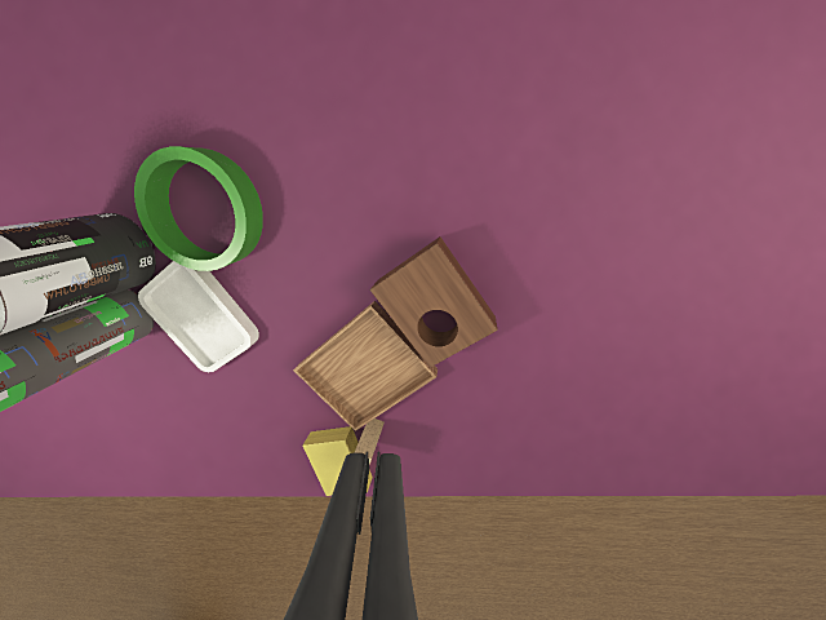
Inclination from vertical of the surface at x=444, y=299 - 90 degrees
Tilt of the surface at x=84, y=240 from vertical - 0 degrees
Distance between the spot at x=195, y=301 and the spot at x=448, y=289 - 24 cm
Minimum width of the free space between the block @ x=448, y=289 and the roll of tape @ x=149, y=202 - 11 cm
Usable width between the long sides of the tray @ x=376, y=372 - 8 cm
